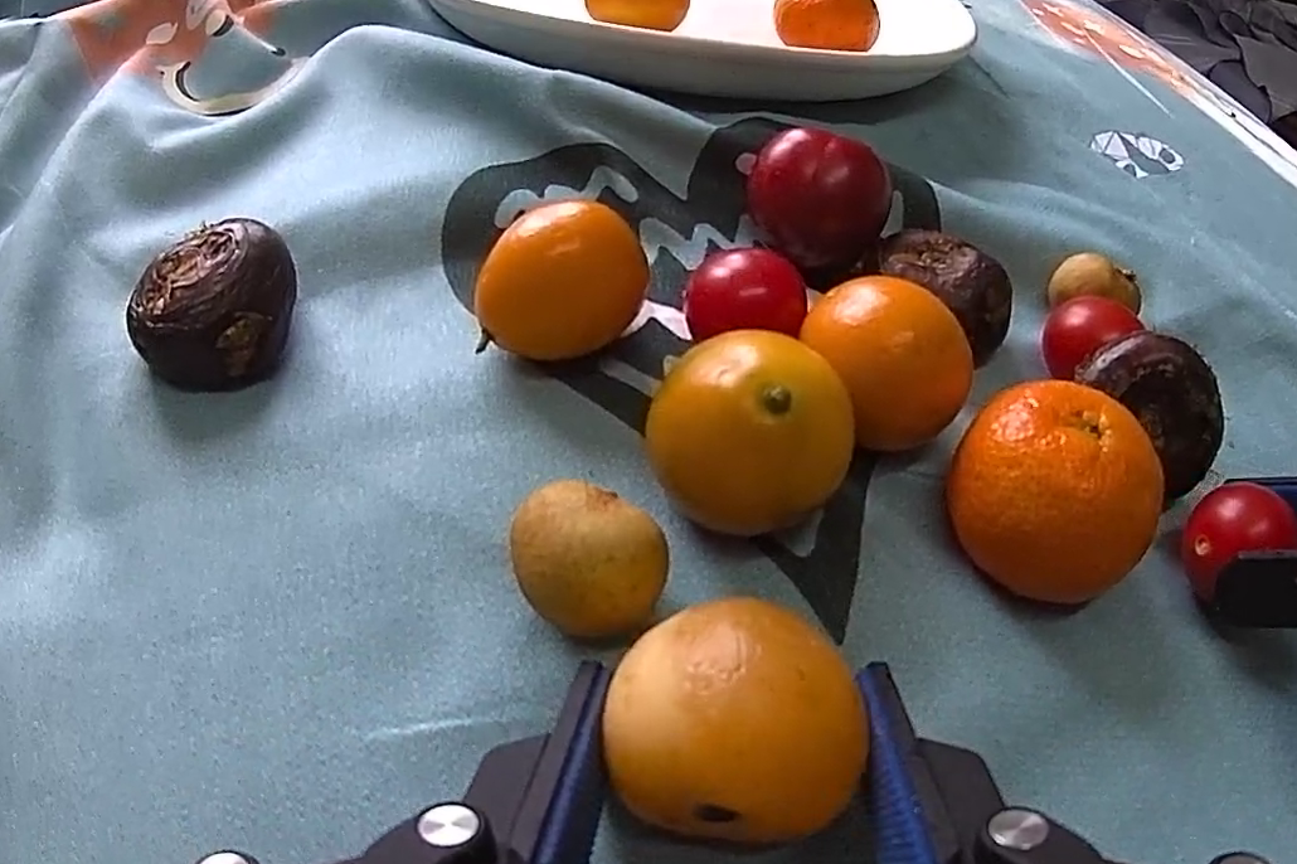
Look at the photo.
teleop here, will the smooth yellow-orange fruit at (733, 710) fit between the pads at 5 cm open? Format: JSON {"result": true}
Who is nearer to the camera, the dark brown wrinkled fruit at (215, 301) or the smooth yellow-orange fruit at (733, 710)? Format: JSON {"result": "smooth yellow-orange fruit"}
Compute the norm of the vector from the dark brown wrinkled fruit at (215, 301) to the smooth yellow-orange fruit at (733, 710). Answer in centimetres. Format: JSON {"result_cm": 14.0}
